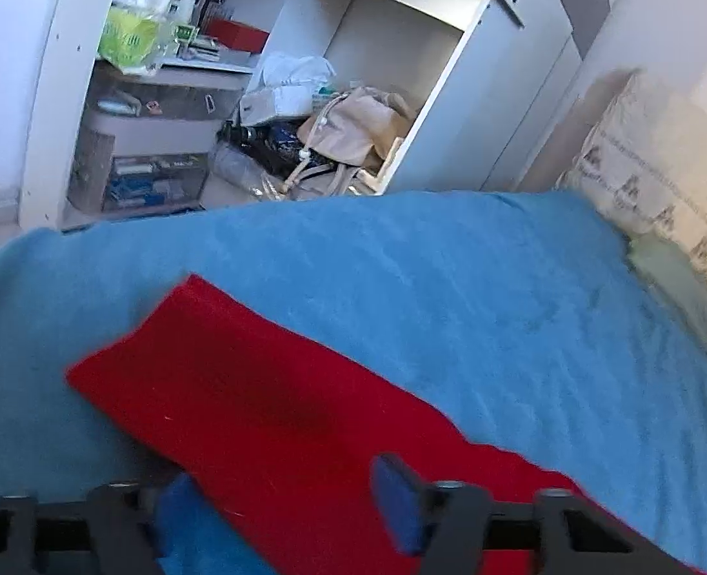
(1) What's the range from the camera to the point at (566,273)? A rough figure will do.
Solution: Close to 0.57 metres.
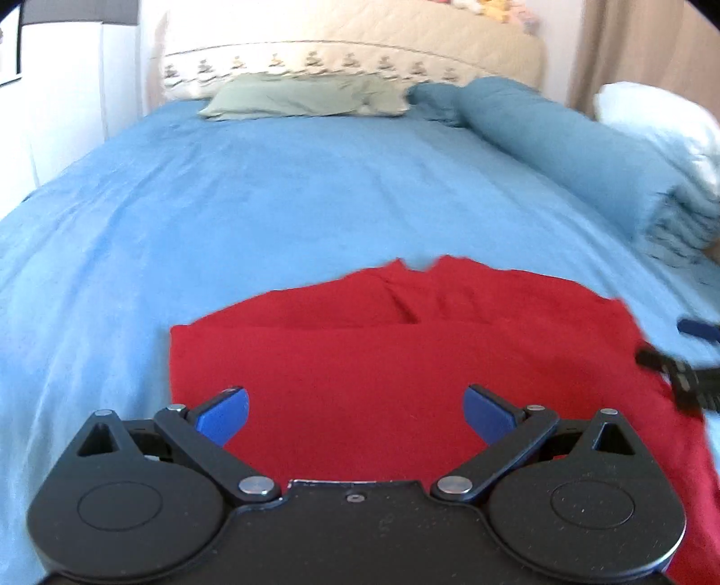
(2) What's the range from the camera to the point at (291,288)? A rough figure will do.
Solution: Close to 0.29 metres.
